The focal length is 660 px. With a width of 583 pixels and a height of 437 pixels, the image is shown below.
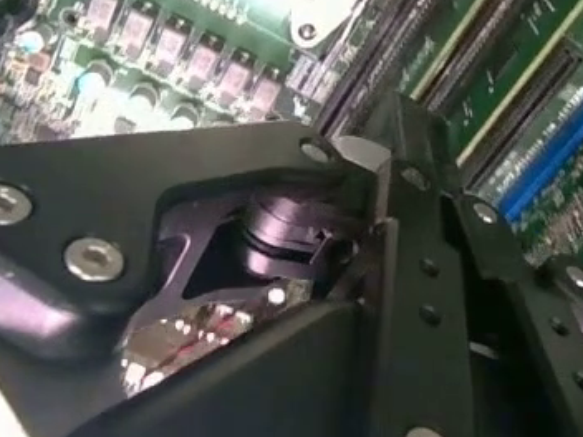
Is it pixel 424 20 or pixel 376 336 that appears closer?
pixel 376 336

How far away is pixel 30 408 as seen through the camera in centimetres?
6.9

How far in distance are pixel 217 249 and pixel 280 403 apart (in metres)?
0.045

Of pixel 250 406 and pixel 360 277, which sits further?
pixel 360 277

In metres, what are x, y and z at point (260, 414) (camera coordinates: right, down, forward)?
(-0.003, 0.020, 0.071)

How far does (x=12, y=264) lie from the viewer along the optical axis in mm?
71

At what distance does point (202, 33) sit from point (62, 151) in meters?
0.112

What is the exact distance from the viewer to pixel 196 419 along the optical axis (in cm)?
6.8

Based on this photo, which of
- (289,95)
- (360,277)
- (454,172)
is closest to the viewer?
(360,277)

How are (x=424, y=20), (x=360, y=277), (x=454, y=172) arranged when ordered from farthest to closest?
(x=424, y=20), (x=454, y=172), (x=360, y=277)

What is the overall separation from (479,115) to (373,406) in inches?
5.18

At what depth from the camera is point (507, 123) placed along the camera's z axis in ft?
0.640

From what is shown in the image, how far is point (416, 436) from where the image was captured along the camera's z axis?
0.221ft

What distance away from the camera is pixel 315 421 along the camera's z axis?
72 millimetres

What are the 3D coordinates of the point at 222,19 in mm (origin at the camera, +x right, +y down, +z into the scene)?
(-20, -58, 189)

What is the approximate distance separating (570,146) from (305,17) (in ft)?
0.289

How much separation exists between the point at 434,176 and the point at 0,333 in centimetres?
8.7

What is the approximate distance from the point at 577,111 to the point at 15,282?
0.171 meters

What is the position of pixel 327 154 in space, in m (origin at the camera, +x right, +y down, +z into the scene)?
(0.007, -0.012, 0.123)

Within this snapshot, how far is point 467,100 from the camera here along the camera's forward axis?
191 millimetres

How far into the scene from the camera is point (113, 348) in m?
0.076

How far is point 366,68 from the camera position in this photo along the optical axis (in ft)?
0.631

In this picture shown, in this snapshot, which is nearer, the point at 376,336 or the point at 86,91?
the point at 376,336
